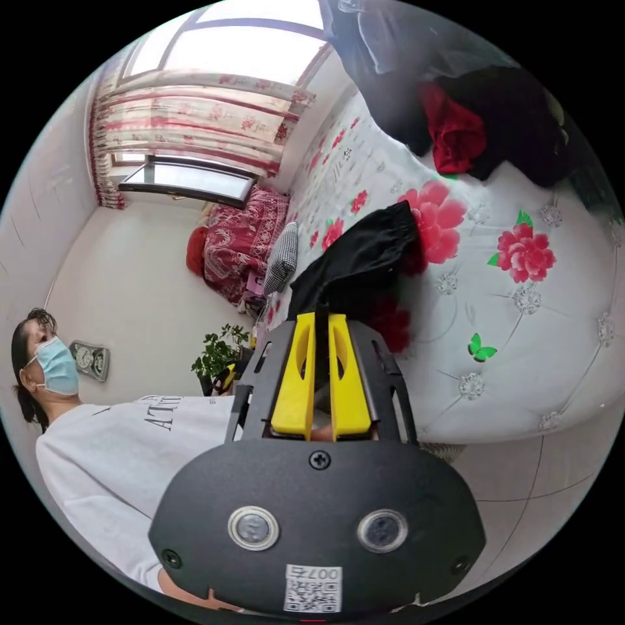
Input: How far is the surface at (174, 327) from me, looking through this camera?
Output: Approximately 1.50m.
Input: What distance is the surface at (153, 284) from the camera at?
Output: Approximately 1.50m.
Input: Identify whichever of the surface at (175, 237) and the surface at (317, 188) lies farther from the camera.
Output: The surface at (175, 237).
